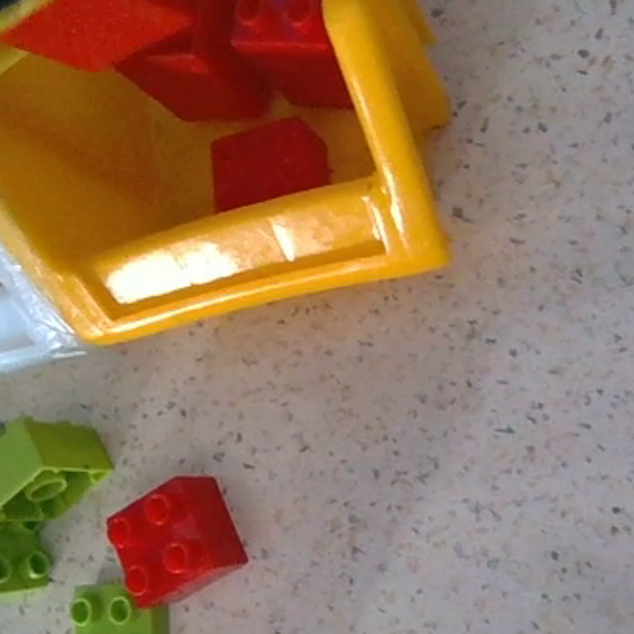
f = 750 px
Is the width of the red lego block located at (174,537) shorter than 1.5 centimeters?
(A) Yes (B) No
B
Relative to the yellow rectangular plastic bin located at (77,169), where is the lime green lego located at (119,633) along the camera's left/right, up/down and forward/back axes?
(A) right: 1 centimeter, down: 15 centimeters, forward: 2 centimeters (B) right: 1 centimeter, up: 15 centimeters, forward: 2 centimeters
A
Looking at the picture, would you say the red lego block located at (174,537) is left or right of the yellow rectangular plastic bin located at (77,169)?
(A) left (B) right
B
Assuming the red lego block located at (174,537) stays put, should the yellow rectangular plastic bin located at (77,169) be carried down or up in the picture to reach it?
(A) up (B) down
B
